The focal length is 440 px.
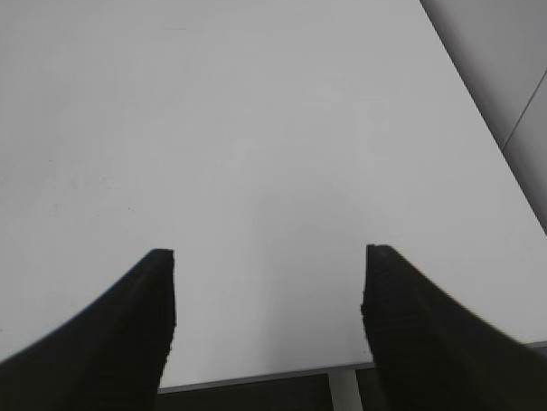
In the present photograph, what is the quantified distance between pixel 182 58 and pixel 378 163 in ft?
0.885

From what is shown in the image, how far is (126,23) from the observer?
0.572 meters

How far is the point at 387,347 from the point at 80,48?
0.565 meters

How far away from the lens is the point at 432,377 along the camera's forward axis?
0.255 feet

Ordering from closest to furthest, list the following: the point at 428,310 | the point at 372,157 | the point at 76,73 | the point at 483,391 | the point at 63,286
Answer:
the point at 483,391 → the point at 428,310 → the point at 63,286 → the point at 372,157 → the point at 76,73

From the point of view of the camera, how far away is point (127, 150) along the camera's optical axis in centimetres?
45.3

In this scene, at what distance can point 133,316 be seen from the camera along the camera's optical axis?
0.089 meters

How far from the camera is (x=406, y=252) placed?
0.376 meters

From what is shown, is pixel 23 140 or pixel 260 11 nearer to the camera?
pixel 23 140

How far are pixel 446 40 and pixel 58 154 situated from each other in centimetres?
47.8

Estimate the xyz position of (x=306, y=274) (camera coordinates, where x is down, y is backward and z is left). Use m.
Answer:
(0.057, -0.370, -0.027)

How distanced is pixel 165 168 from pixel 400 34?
323mm

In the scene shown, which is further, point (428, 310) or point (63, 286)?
point (63, 286)

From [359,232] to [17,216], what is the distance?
12.32 inches

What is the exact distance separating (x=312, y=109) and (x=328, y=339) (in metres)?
0.240

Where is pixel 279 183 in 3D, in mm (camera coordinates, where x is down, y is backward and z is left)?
(-21, -421, -6)

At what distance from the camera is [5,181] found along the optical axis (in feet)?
1.440

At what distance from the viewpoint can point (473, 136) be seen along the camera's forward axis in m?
0.440

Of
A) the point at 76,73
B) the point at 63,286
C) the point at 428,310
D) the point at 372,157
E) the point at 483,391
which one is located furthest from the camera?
the point at 76,73

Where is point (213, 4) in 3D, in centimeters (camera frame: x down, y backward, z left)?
(-26.8, -58.5, 8.0)

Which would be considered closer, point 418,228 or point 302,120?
point 418,228

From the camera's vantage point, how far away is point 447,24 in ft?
1.805

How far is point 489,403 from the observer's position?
0.059 metres
